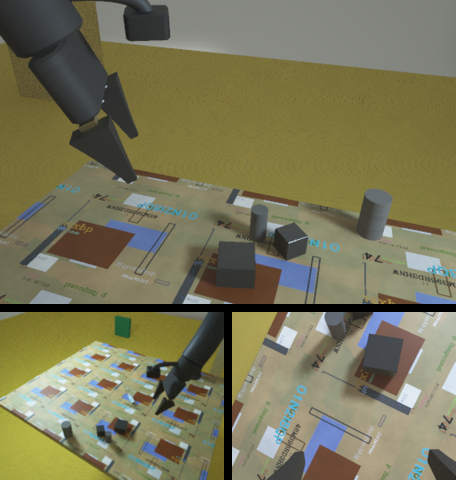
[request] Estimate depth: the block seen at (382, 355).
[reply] 269 millimetres.
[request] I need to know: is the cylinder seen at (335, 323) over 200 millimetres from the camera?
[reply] Yes.
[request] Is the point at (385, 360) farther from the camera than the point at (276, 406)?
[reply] No.
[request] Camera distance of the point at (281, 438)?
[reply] 306 millimetres.
